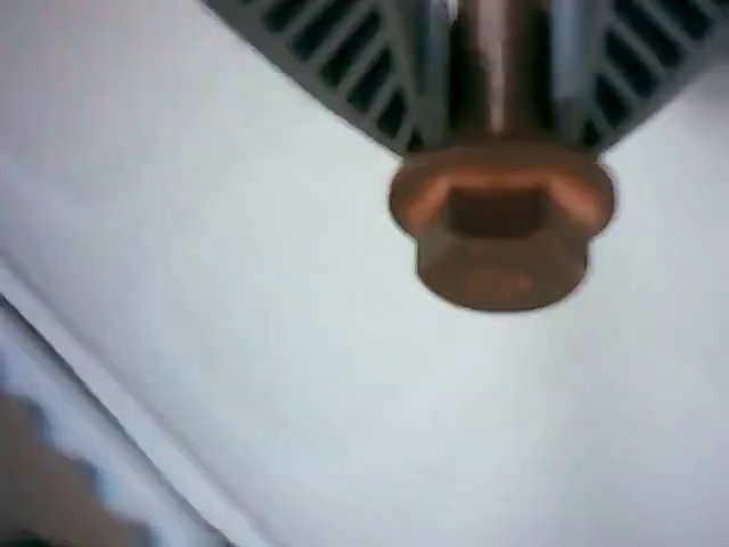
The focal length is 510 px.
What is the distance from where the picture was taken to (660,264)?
207mm

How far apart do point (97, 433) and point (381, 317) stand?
0.122m

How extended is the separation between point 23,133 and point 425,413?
180mm

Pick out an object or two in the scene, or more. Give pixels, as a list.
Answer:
- bolt [501, 222]

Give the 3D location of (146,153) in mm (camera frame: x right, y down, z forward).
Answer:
(-73, -41, 174)

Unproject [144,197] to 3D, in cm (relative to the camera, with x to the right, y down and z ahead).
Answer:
(-7.6, -2.6, 17.9)

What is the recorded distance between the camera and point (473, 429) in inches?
8.83

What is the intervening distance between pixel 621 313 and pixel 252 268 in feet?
0.492

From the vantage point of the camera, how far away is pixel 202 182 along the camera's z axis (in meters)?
0.180

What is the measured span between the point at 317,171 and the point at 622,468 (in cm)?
19.4

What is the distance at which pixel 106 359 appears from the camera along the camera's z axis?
0.196 meters

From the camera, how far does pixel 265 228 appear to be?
18.7 centimetres

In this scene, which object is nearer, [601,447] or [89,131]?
[89,131]

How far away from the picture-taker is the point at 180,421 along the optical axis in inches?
8.19

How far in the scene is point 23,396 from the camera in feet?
0.643

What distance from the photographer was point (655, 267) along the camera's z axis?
8.18 inches
